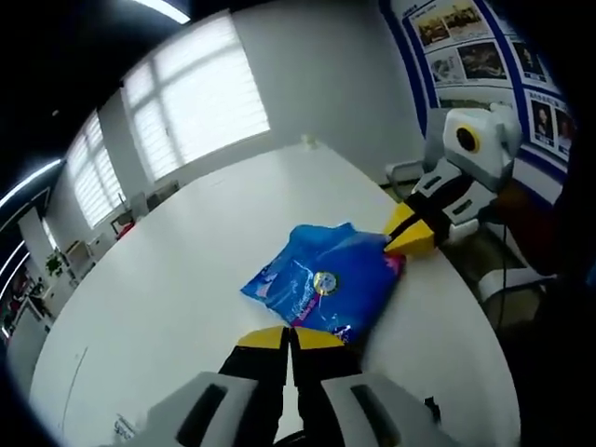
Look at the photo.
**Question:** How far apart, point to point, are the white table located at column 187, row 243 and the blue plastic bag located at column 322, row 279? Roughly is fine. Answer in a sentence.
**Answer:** In the real scene, the white table located at column 187, row 243 and the blue plastic bag located at column 322, row 279 are separated by 14 in, point to point.

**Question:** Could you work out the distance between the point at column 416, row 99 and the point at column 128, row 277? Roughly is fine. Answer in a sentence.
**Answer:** Taking depth into account, the point at column 416, row 99 and the point at column 128, row 277 are 93 in apart.

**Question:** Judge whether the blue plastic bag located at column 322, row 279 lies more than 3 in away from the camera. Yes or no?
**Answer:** yes

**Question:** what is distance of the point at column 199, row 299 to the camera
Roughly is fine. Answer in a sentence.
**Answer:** The distance between the lens and the point at column 199, row 299 is 9 in.

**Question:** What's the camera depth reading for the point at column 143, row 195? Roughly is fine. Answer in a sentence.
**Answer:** The point at column 143, row 195 sits 63 in from the camera.

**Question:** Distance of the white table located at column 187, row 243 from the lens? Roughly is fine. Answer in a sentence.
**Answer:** The distance between the lens and the white table located at column 187, row 243 is 15 in.

